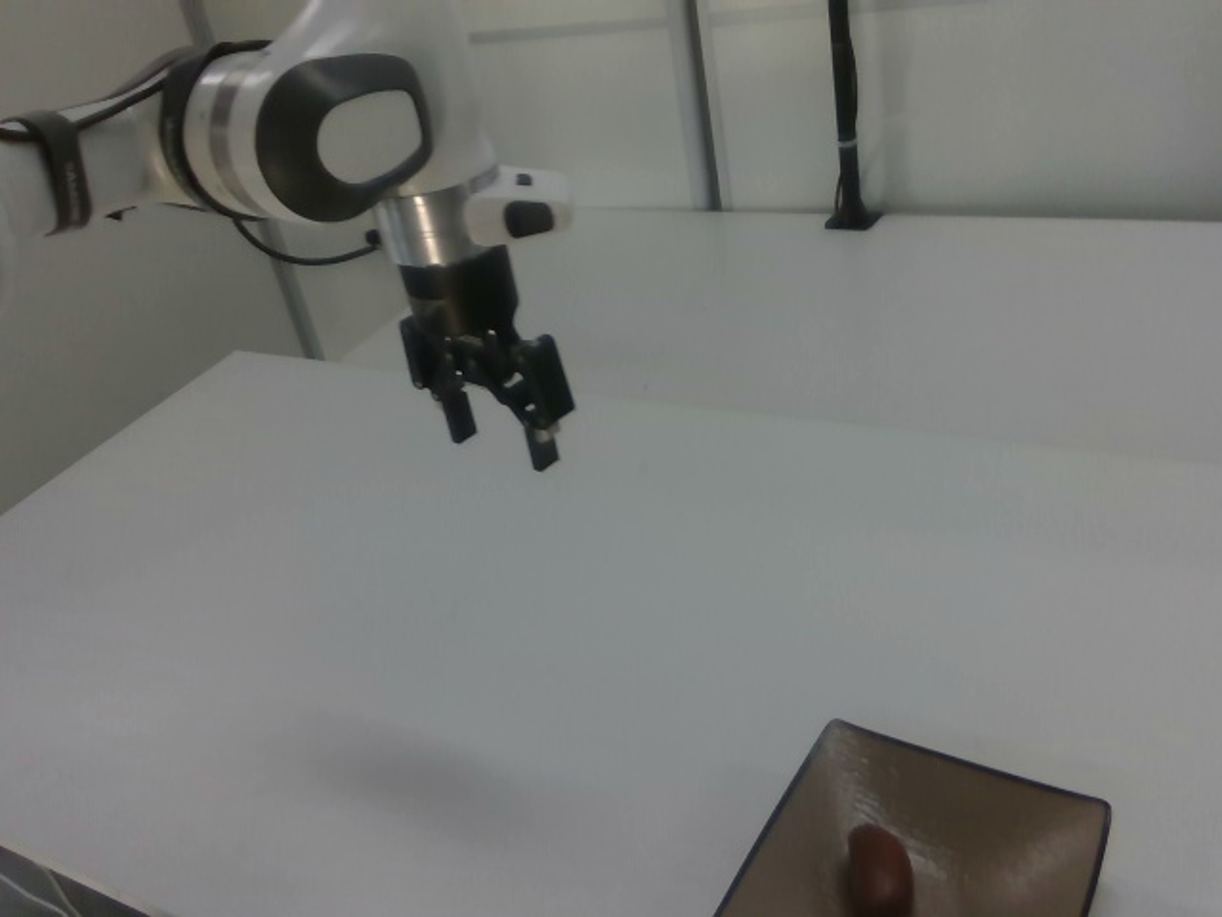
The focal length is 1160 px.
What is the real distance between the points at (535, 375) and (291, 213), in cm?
19.8
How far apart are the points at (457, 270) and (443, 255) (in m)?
0.022
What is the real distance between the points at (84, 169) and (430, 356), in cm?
28.7
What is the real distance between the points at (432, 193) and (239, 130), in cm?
12.8
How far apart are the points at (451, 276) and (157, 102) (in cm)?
20.3
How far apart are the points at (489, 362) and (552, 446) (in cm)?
7.6
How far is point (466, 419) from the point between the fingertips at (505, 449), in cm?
4.6
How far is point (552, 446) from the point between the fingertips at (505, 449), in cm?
5.9
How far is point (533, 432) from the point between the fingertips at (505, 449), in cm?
5.9
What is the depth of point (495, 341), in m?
0.796
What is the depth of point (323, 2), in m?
0.670
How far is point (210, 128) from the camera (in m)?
0.660
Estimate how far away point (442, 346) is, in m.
0.842
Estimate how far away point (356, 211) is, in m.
0.683
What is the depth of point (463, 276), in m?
0.766
